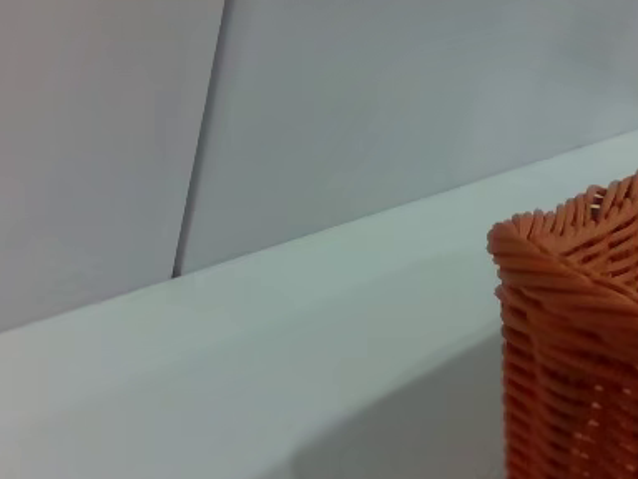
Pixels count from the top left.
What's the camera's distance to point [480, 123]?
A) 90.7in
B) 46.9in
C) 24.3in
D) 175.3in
C
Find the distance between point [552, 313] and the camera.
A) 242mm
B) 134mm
A
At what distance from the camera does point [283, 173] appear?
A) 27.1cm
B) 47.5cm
B
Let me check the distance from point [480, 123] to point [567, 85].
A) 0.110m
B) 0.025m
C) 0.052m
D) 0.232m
A
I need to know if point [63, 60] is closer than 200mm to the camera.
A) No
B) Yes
A
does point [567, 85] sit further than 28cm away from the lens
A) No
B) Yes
B
